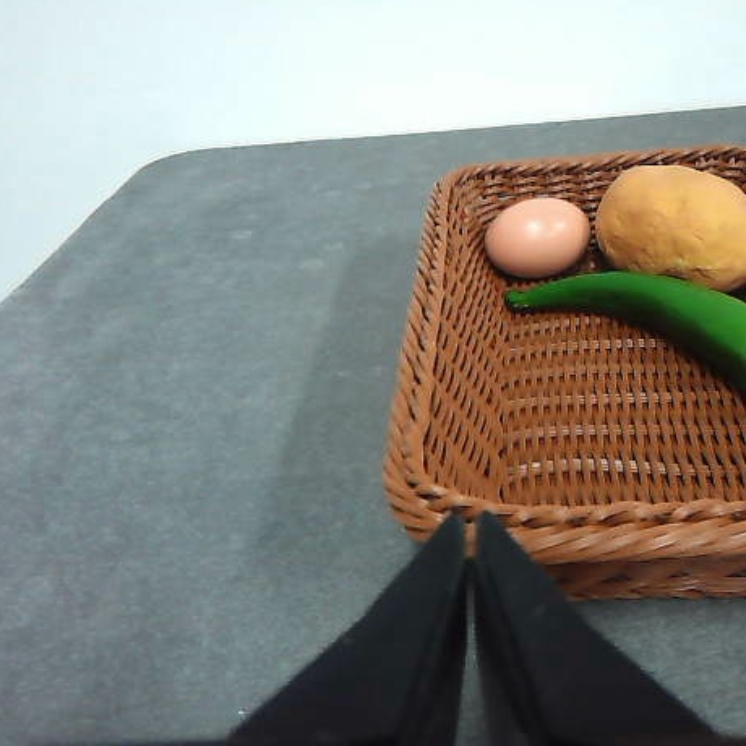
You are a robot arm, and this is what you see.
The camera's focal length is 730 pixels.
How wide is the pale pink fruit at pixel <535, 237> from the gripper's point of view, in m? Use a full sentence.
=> In reality, the pale pink fruit at pixel <535, 237> is 0.056 meters wide.
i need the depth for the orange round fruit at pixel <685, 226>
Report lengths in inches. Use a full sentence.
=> The orange round fruit at pixel <685, 226> lies at roughly 14.0 inches from the camera.
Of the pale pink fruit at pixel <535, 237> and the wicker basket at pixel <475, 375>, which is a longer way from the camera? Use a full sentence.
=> For the pale pink fruit at pixel <535, 237> versus the wicker basket at pixel <475, 375>, the deeper object is the pale pink fruit.
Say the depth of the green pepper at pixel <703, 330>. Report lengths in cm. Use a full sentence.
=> The camera sees the green pepper at pixel <703, 330> at a depth of 31.8 centimeters.
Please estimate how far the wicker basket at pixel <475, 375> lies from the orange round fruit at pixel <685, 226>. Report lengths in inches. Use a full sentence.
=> The Euclidean distance from the wicker basket at pixel <475, 375> to the orange round fruit at pixel <685, 226> measures 5.1 inches.
